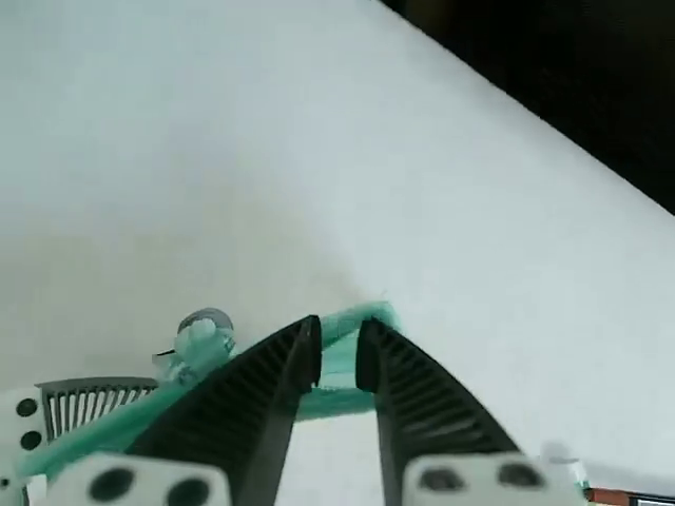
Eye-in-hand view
Tell me how far into the scene the spot at [498, 90] sits, measured from the camera.
444 millimeters
Tell me how far into the scene the spot at [171, 484] sits, measured from the camera.
73 millimeters
Tell me how far into the scene the spot at [272, 359] sits, measured from the camera.
115 millimeters
